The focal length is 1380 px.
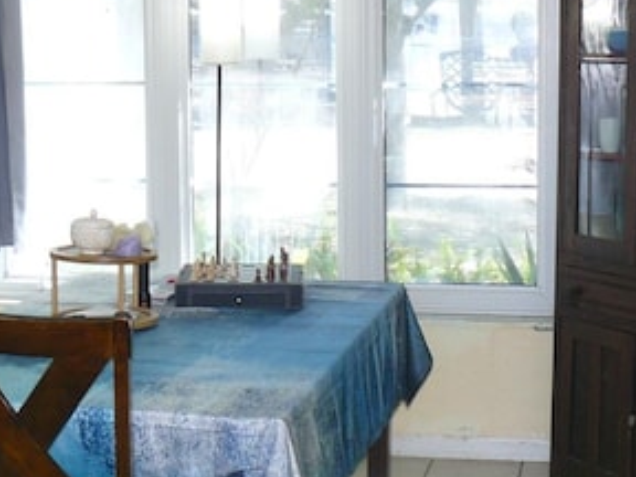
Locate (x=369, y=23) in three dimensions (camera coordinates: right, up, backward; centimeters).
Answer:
(18, 75, -475)

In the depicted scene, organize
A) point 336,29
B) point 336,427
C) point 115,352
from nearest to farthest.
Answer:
point 115,352 < point 336,427 < point 336,29

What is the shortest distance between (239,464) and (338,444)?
0.39 m

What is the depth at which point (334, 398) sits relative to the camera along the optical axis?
9.64ft

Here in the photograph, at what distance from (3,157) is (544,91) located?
75.1 inches

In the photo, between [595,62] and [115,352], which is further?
[595,62]

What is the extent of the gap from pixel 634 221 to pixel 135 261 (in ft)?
5.26

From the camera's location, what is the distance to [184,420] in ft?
8.54

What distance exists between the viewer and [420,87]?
4789 mm

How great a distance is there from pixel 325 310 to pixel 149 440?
3.30ft

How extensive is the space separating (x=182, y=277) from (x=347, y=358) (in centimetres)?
71

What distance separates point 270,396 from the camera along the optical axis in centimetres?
272

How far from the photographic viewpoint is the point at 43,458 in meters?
2.52

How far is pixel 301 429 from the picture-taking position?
2.66 metres

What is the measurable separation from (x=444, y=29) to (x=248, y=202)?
930 mm

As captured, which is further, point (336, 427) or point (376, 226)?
point (376, 226)

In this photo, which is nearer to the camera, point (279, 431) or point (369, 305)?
point (279, 431)

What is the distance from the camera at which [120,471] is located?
249 centimetres

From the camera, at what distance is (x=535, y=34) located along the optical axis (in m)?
4.67

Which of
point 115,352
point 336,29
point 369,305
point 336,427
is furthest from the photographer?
point 336,29

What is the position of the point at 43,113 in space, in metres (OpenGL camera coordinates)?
(-1.01, 0.46, -5.09)

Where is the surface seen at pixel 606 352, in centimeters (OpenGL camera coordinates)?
(89, -35, -429)

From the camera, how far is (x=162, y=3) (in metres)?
4.89
